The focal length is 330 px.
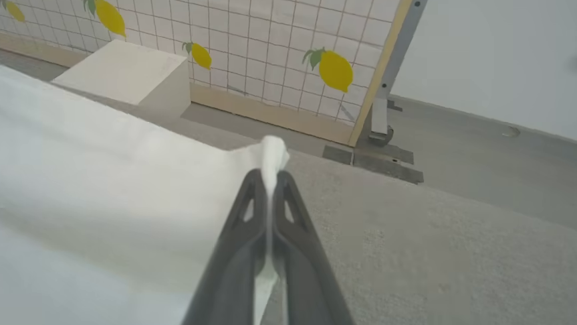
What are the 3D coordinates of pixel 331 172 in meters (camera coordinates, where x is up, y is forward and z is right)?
(-0.009, 0.310, 0.040)

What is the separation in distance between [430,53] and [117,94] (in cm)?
75.5

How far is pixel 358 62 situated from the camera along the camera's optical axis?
2.368 feet

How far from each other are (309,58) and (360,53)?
4.38 inches

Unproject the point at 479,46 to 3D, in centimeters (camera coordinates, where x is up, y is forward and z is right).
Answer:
(27.6, 81.0, 45.3)

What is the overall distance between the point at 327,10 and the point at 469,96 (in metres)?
0.478

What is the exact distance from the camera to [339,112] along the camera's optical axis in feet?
2.684

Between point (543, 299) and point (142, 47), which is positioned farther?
point (142, 47)

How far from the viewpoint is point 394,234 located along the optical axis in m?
0.267

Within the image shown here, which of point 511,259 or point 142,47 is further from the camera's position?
point 142,47

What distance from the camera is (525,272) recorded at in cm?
26.5

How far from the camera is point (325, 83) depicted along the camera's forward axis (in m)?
0.774

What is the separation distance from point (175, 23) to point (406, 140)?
67.7 cm

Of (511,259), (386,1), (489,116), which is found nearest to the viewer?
(511,259)

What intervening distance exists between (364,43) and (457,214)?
0.484m

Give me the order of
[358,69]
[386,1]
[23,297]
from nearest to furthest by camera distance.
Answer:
[23,297], [386,1], [358,69]

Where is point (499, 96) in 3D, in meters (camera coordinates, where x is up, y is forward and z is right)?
(0.170, 0.881, 0.538)

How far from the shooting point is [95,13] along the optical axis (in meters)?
0.794

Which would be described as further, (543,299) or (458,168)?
(458,168)

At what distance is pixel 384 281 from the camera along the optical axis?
0.766ft

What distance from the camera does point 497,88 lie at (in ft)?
2.846

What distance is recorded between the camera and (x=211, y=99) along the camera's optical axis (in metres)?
0.894

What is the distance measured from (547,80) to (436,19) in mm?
308
